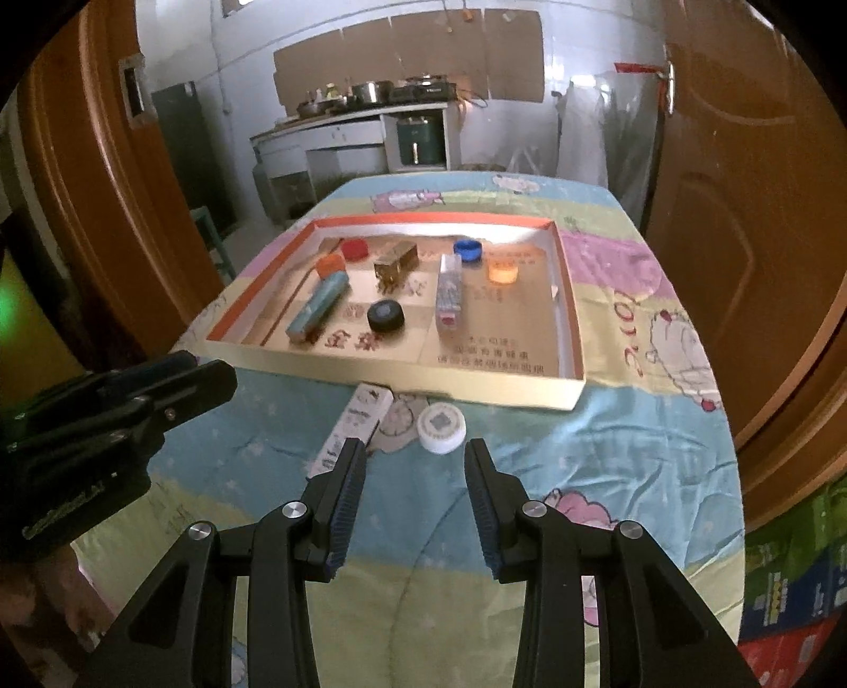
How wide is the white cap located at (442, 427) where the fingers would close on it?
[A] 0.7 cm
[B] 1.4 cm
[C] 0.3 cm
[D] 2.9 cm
D
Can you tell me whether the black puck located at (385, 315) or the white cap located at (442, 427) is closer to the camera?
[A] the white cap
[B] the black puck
A
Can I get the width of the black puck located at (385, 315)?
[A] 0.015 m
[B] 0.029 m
B
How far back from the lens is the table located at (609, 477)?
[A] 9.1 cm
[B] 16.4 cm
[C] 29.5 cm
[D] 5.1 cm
B
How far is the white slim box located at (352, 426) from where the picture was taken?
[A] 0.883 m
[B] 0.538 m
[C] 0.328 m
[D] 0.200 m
D
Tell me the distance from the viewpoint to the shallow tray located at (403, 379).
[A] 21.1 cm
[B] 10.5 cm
A
